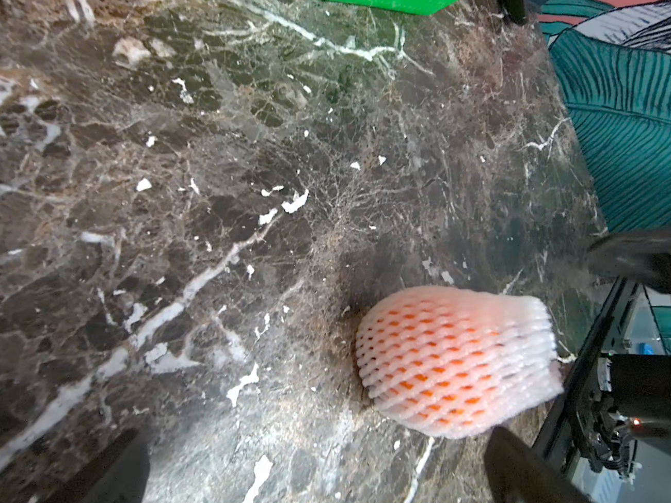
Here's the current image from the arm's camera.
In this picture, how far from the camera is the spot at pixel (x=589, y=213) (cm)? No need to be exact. It's roughly 52 cm from the lens.
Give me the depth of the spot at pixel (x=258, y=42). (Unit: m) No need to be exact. 0.20 m or so.
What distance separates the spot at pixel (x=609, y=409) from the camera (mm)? About 388 mm.
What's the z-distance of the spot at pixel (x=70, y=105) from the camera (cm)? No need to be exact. It's roughly 13 cm from the lens.
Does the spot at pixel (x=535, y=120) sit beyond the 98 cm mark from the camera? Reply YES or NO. NO
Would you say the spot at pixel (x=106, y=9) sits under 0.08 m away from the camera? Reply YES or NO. NO
